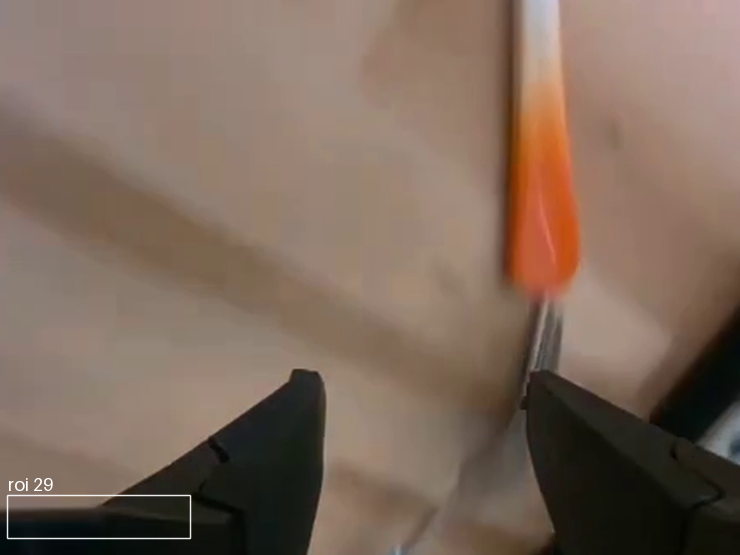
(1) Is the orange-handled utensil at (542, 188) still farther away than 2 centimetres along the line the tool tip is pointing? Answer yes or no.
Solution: Yes.
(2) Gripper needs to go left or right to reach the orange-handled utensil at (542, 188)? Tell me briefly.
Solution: Right for the orange-handled utensil at (542, 188).
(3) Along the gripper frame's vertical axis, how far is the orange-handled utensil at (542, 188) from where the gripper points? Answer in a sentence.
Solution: Nudge it 3.3 centimetres up.
